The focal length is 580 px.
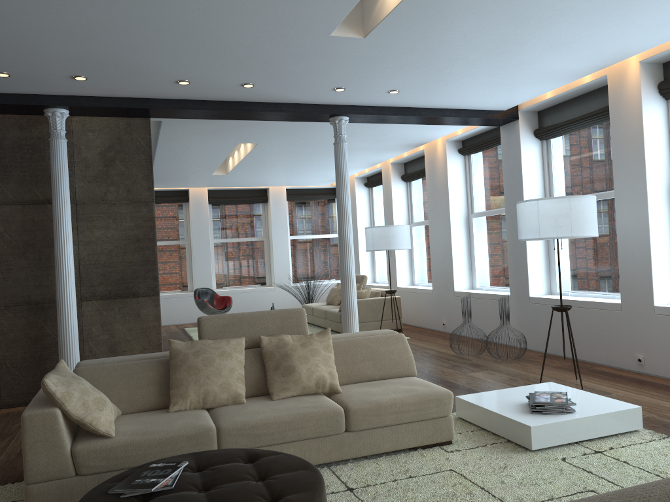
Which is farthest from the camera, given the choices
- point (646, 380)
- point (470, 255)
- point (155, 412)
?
point (470, 255)

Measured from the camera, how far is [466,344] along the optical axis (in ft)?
24.1

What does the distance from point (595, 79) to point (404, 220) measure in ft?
17.2

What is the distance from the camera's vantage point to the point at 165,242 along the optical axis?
13.1 m

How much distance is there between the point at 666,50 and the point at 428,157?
4478 millimetres

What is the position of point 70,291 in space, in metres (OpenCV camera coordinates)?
(-2.57, 0.40, 5.64)

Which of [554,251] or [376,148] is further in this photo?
[376,148]

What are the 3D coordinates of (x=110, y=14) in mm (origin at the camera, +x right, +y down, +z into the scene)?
(-1484, -1566, 3842)

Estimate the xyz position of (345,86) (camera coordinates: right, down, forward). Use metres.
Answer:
(0.10, -1.64, 5.78)

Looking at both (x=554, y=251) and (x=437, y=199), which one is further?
(x=437, y=199)

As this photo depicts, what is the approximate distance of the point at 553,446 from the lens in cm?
371

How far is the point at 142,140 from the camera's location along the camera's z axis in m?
6.18

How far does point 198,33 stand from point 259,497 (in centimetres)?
327

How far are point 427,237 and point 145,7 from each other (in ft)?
23.9

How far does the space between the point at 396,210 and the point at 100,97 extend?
20.7ft

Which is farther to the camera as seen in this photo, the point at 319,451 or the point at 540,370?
the point at 540,370

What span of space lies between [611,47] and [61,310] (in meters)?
5.59

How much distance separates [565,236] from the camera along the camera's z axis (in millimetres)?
5059

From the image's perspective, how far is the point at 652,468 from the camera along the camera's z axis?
3.27 metres

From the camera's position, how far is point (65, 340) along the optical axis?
18.4 feet

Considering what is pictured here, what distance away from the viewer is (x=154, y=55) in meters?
4.64

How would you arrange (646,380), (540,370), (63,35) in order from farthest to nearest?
(540,370)
(646,380)
(63,35)

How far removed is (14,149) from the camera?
577 cm
